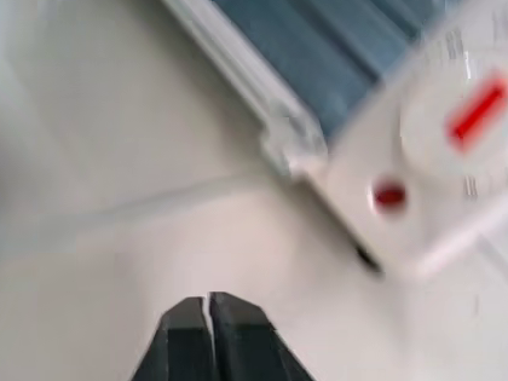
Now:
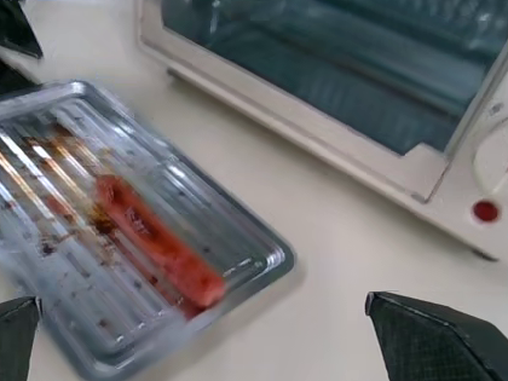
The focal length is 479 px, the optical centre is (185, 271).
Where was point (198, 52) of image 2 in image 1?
out of view
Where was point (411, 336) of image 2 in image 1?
on the gripper
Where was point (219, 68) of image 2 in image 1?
out of view
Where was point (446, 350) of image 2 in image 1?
on the gripper
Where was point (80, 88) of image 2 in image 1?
out of view
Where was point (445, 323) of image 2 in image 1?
on the gripper
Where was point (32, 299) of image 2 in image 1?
on the gripper
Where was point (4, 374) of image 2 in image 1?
on the gripper
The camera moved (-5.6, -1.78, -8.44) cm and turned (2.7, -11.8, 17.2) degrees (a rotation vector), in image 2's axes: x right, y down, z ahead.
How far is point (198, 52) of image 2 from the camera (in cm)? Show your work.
Same point in image 1: out of view, so can't triangulate
Estimated depth ~ 34.0 cm
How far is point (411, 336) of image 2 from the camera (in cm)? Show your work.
Same point in image 1: it moves with the camera, so can't triangulate
Estimated depth ~ 8.6 cm
